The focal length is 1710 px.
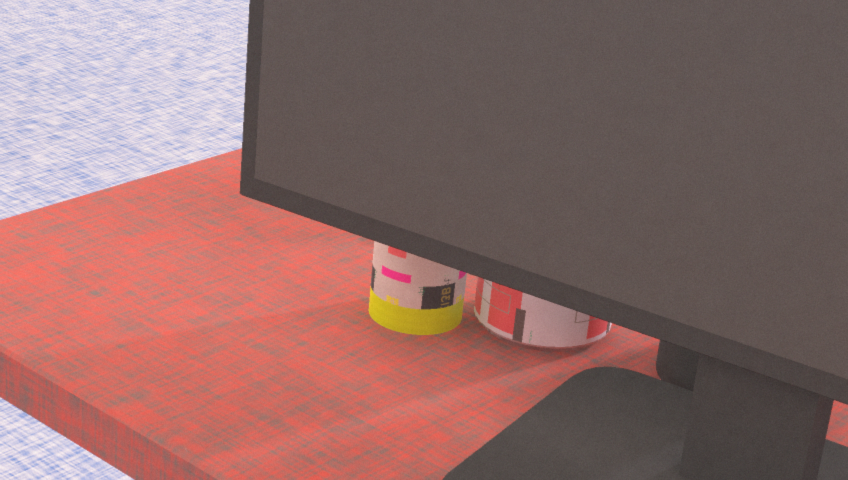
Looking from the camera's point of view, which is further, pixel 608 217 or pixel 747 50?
pixel 608 217

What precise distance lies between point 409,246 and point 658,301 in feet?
0.42

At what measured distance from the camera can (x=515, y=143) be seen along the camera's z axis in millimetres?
751

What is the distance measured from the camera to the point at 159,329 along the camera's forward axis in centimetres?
87.4

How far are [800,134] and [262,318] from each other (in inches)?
12.99

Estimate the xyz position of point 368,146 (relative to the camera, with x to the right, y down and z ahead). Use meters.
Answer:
(-0.026, -0.043, 0.795)

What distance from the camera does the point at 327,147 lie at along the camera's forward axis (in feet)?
2.65

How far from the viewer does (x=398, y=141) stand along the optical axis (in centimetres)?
78.5

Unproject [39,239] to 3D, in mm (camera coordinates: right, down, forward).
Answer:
(-216, 0, 960)

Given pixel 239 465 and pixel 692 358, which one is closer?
pixel 239 465

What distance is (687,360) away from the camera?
85.2 centimetres

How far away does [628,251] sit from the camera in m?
0.74

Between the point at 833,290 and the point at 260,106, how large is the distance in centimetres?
29.0

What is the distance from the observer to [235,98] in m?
3.58

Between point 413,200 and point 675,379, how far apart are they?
0.17 meters

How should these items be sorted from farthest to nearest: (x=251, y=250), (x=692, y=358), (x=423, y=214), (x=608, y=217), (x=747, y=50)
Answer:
(x=251, y=250), (x=692, y=358), (x=423, y=214), (x=608, y=217), (x=747, y=50)

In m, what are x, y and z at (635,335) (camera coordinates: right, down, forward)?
(0.113, 0.051, 0.917)

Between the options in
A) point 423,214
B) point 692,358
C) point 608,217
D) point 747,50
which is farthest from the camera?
point 692,358

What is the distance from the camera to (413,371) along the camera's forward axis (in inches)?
33.76

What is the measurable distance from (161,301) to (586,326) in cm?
22.4

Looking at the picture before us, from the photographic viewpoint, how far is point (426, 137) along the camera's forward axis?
77.6 centimetres

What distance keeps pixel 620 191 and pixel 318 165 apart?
0.522 ft

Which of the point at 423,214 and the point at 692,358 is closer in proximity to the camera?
the point at 423,214
